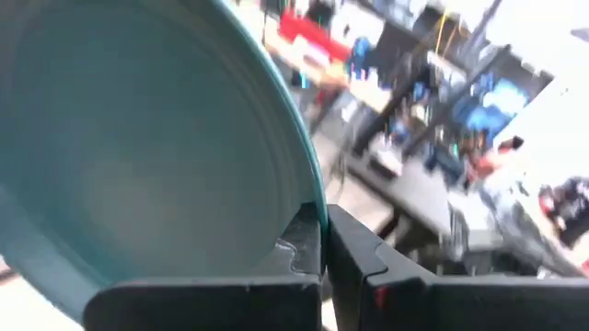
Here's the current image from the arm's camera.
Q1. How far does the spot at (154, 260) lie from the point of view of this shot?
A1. Measured from the camera, the spot at (154, 260) is 6.2 inches away.

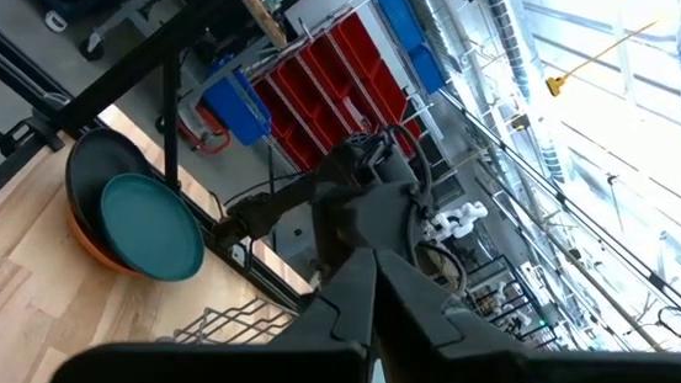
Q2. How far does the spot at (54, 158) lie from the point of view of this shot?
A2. Measured from the camera, the spot at (54, 158) is 23.5 inches away.

